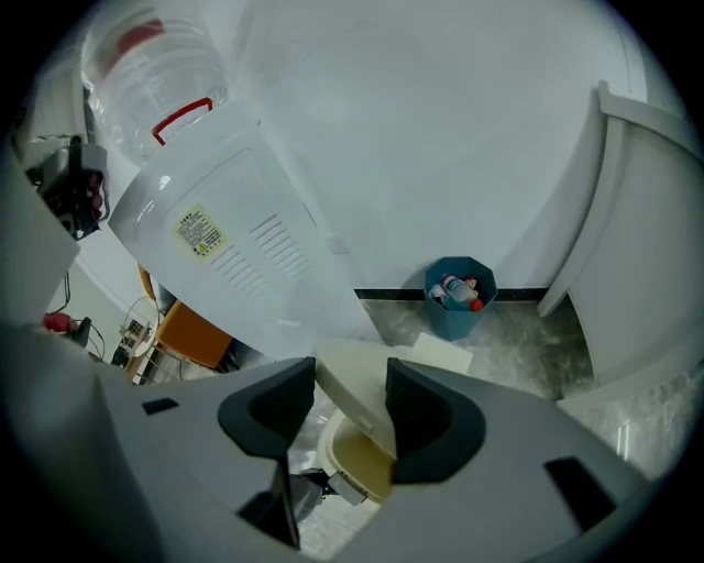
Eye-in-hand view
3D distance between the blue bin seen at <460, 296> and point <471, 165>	343 millimeters
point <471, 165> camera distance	303 millimeters
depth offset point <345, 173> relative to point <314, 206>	-105 millimeters
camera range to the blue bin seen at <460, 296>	421 millimeters
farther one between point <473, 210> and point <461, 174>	point <473, 210>
